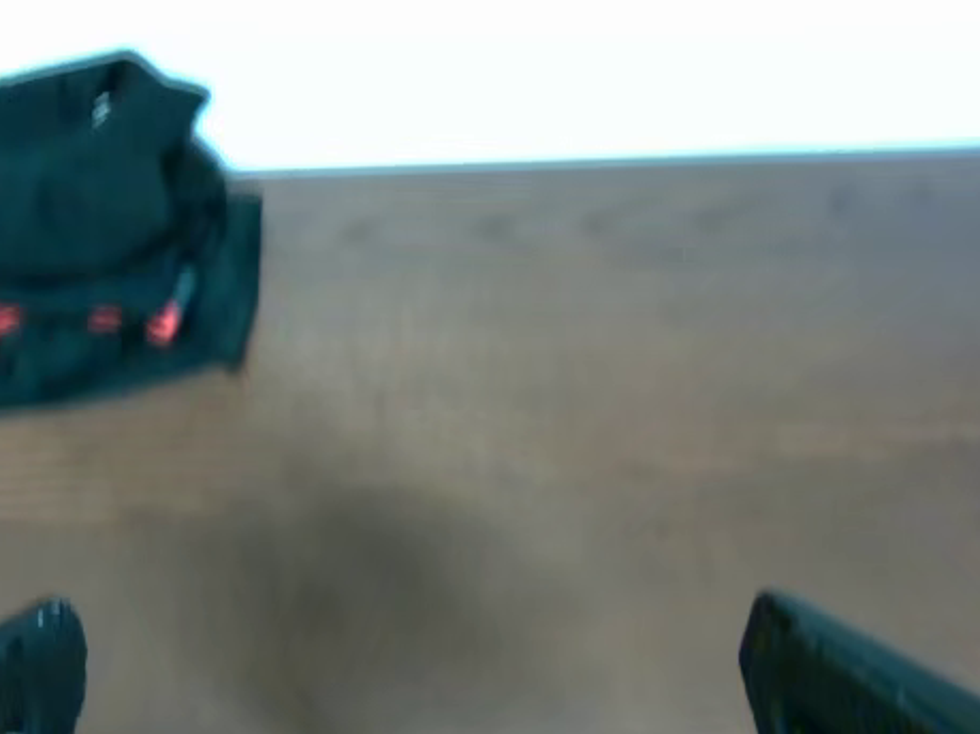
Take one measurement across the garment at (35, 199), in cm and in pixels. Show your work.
Actual size ≈ 21.0 cm
Opposite edges: (11, 80), (75, 395)
Size in the image = √((75 - 11)² + (395 - 80)²) = 321 px
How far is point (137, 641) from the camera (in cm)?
35.8
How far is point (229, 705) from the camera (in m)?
0.34
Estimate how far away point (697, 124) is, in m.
0.65
